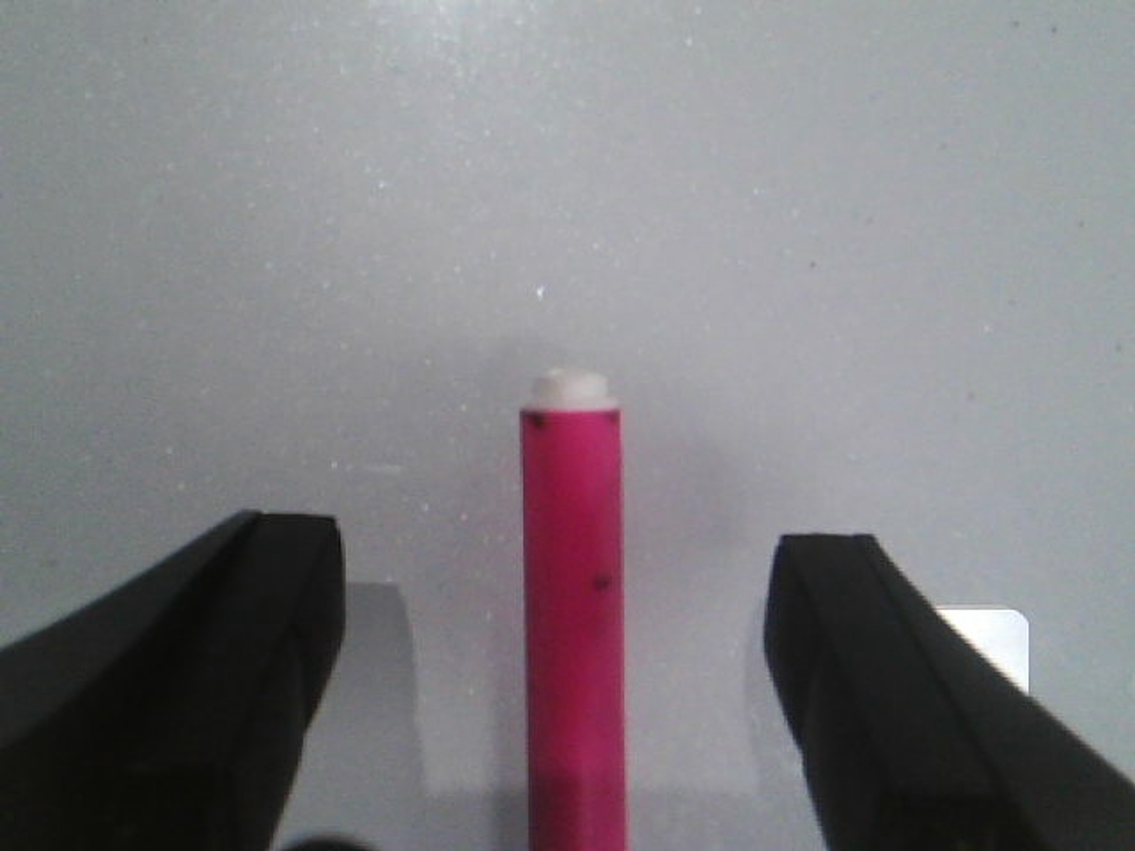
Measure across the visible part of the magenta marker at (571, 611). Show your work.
True size ≈ 1.5 cm
Endpoints: (525, 612), (621, 610)
Size in pixels = sqrt((621 - 525)^2 + (612 - 610)^2) = 96 px
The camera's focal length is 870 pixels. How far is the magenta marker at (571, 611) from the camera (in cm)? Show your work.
Depth = focal length * true size / size in pixels = 870 * 1.5 / 96 = 13.6 cm
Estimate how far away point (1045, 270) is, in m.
0.15
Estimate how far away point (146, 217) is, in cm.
14.5
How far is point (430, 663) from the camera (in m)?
0.15
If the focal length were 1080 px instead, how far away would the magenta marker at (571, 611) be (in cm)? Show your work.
Depth = focal length * true size / size in pixels = 1080 * 1.5 / 96 = 16.9 cm
